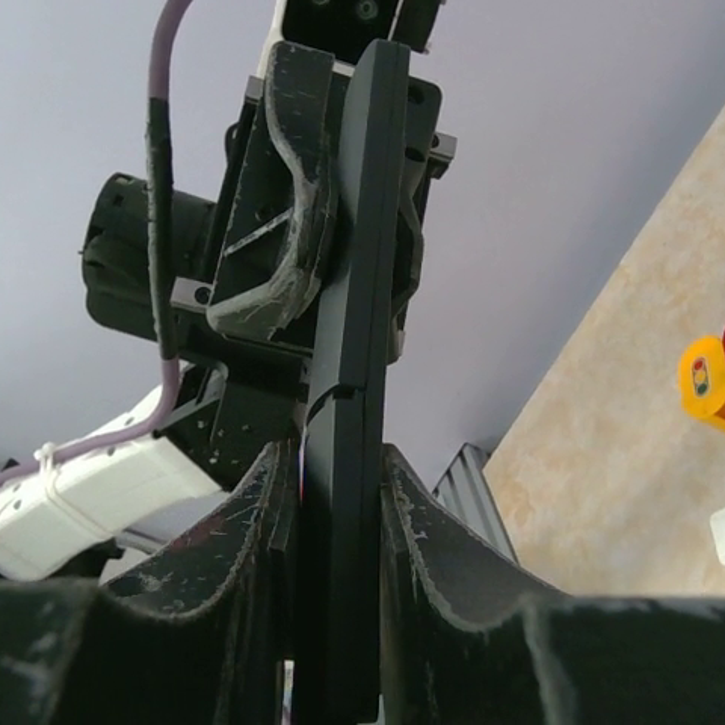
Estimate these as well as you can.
How far in front of the tool tip does the remote control at pixel (349, 301) sit along the approach axis, ignoring sideways offset? Answer in cm. Just the number.

1.2

Could you work out how far sideways the hand has to go to line up with the remote control at pixel (349, 301)? Answer in cm.

right by 0.3

